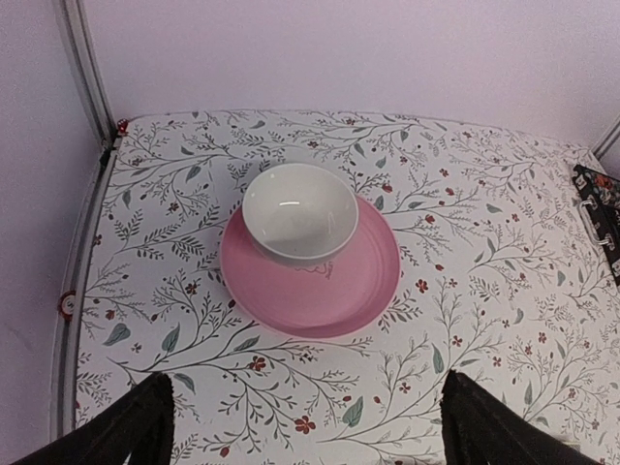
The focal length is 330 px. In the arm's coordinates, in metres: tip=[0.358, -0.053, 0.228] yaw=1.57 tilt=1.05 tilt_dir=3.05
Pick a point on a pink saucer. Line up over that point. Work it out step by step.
Pink saucer: pixel (330, 299)
Where the gripper would land: (274, 416)
Error right in the picture ≈ 0.056 m
Error up in the picture ≈ 0.123 m
Picture right, in the arm's axes = (cos(yaw), sin(yaw)) = (cos(1.57), sin(1.57)) = (0.001, 1.000)
Picture up, in the arm's axes = (-sin(yaw), cos(yaw)) = (-1.000, 0.001)
Move = error right × picture right + error up × picture up = 0.056 × (0.001, 1.000) + 0.123 × (-1.000, 0.001) = (-0.123, 0.056) m
New position = tip + move = (0.358, -0.053) + (-0.123, 0.056) = (0.235, 0.003) m
Length of the move = √((-0.123)² + 0.056²) = 0.135 m
Lined up before moving (within 0.02 m)? 0.135 ≥ 0.02, so no
